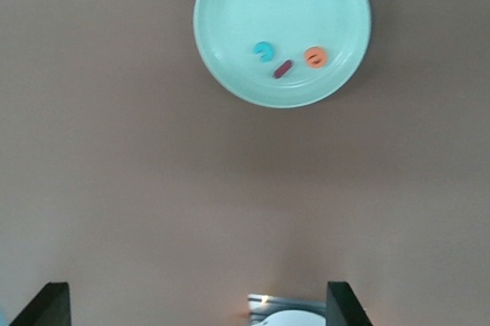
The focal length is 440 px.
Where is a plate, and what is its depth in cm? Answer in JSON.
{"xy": [282, 8], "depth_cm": 49.5}
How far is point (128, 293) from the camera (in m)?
0.824
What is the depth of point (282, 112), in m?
0.565
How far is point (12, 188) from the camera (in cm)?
75.2
